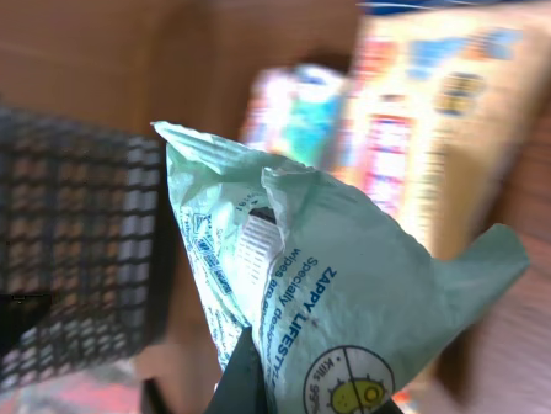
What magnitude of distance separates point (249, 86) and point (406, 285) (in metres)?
0.402

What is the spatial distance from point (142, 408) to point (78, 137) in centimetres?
46.3

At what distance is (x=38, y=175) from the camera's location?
19.41 inches

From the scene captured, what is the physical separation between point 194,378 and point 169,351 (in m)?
0.114

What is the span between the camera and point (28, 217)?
1.619 feet

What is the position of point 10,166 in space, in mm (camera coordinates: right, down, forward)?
(-312, -47, 473)

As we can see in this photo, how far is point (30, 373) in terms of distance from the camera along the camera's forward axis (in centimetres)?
53.6

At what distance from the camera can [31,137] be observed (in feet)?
1.589

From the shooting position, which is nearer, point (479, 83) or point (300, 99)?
point (479, 83)

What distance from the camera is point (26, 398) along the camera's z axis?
961 mm

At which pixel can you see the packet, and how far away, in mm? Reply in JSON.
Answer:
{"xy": [317, 291], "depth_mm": 73}

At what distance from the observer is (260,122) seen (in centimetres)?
32.4

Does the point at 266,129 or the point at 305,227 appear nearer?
the point at 305,227

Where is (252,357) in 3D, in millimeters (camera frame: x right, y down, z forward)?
(-4, 28, 73)

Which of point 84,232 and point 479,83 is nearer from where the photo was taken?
point 479,83

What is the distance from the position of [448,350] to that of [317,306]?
18.5 centimetres

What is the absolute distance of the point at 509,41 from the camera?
0.166 metres

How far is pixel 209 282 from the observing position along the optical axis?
0.119m
